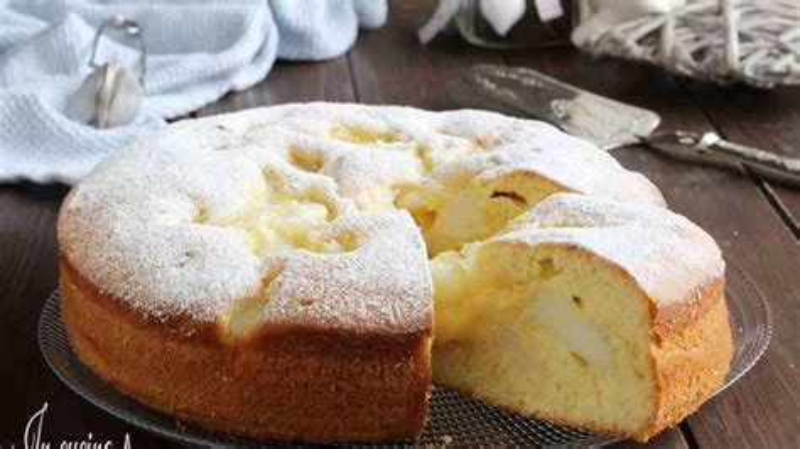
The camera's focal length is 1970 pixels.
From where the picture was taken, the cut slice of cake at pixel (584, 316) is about 72.6 cm away.
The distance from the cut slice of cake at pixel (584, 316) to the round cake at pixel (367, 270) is 8.3 cm.
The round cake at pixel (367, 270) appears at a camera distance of 71.4 cm.
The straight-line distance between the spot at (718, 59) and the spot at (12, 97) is 36.7 cm.
